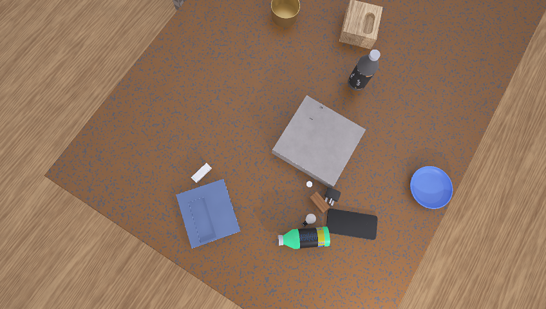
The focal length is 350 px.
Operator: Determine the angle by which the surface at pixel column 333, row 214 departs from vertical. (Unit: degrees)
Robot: 90
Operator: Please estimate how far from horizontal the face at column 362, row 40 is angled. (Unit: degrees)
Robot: 90
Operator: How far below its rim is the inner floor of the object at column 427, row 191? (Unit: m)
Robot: 0.02
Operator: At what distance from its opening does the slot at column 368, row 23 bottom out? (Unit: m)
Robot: 0.02
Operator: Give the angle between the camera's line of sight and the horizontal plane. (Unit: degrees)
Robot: 77
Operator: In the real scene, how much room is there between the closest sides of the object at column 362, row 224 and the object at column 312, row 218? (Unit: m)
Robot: 0.04
